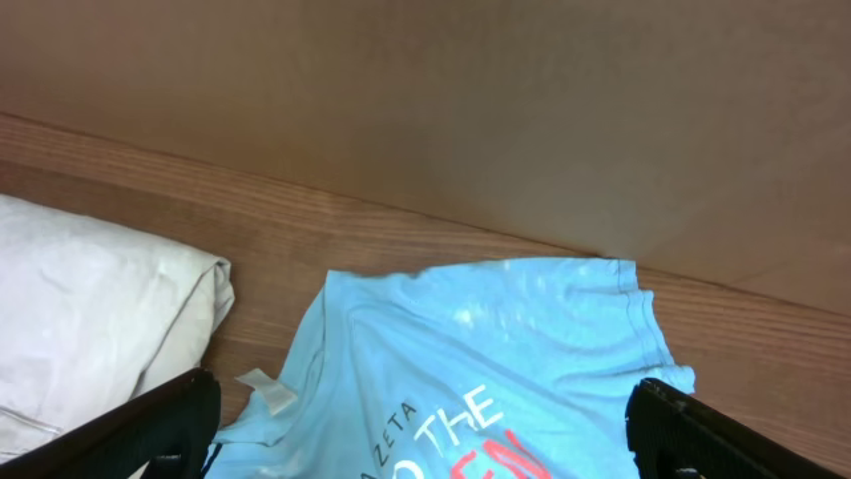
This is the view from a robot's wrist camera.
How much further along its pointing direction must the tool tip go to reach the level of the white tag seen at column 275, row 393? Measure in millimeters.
about 206 millimeters

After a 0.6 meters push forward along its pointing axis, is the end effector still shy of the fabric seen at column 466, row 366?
no

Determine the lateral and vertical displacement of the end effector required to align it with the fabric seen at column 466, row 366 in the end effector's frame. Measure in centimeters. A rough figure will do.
right: 4 centimeters, then down: 21 centimeters

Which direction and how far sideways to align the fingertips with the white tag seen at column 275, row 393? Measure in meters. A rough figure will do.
left: 0.13 meters

